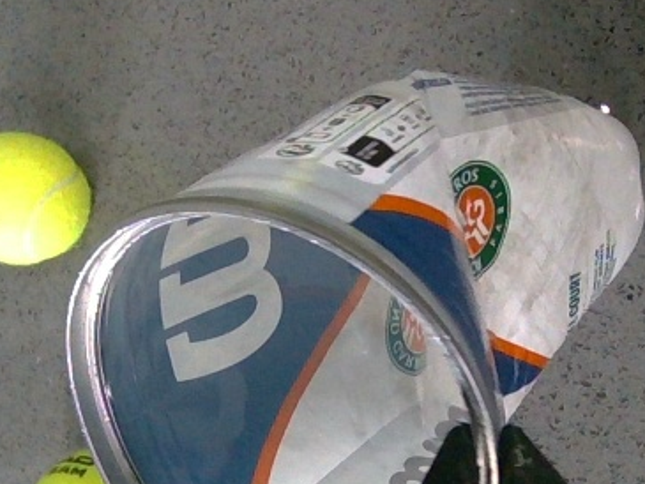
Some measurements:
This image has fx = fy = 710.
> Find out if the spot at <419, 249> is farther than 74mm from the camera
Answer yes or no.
Yes.
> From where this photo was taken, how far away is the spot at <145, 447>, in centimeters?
Roughly 13.2cm from the viewpoint.
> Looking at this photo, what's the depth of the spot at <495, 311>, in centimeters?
Depth: 13.5cm.
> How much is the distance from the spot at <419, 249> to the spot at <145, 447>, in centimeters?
approx 6.7cm
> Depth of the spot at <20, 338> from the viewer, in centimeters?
Around 46.2cm.
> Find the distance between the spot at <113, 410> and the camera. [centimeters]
13.1cm.
